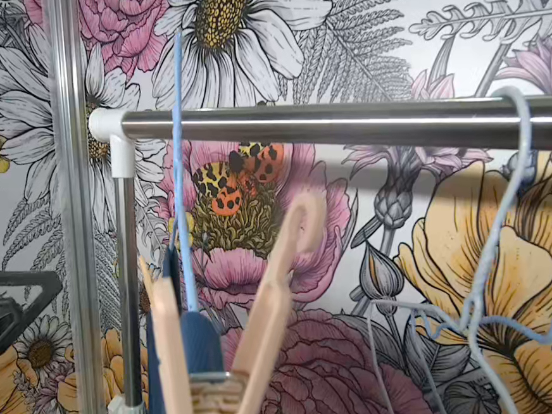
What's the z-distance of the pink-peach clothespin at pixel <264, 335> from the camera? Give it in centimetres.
Somewhere near 9.6 centimetres.
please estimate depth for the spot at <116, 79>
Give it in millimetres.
Somewhere near 678 millimetres.
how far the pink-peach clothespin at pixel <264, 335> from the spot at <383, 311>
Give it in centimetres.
~41.9 centimetres
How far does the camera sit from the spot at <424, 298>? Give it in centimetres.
I'd estimate 46.5 centimetres.
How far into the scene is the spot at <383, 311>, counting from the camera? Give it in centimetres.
Roughly 48.8 centimetres.
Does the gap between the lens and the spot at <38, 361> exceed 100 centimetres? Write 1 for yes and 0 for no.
0
